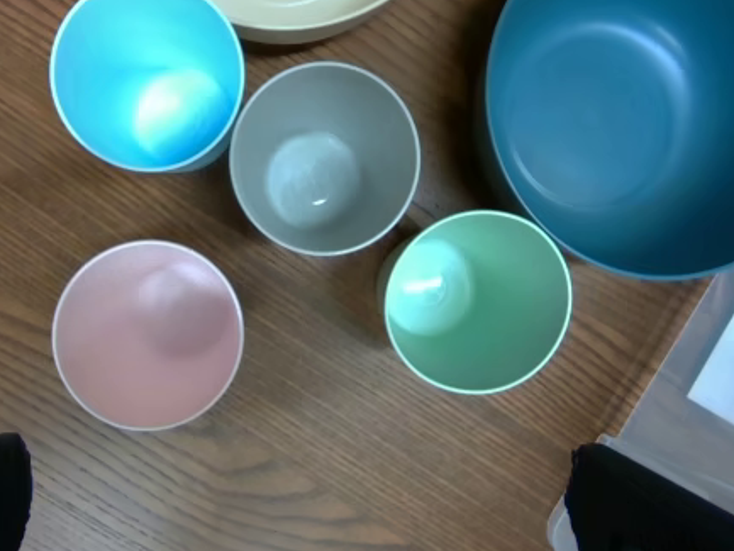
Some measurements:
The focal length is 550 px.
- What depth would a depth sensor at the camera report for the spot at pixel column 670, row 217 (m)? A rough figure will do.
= 0.32
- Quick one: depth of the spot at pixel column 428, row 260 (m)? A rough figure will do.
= 0.31
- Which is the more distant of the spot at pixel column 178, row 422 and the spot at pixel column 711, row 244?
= spot at pixel column 711, row 244
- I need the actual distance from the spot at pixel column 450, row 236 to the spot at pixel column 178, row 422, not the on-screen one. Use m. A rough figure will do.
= 0.16
